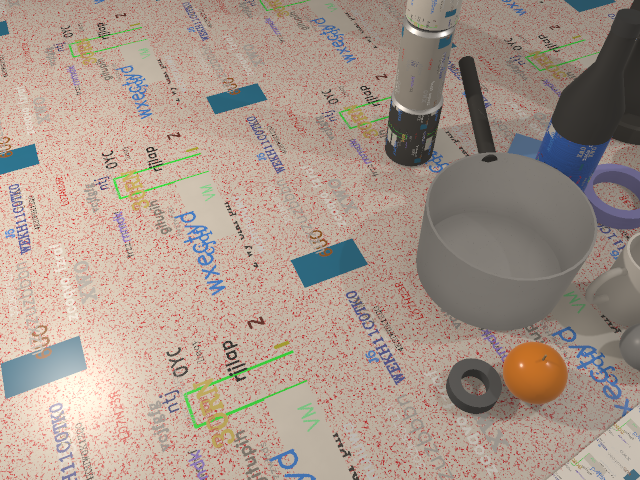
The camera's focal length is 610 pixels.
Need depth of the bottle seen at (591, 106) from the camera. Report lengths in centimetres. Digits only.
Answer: 70.6
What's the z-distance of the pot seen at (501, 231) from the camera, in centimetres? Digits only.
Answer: 84.4
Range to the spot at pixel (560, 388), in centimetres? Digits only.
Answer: 65.7
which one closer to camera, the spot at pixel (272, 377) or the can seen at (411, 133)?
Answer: spot at pixel (272, 377)
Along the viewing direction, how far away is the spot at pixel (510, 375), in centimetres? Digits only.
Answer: 66.9
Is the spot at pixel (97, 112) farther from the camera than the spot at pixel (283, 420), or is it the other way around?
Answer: spot at pixel (97, 112)
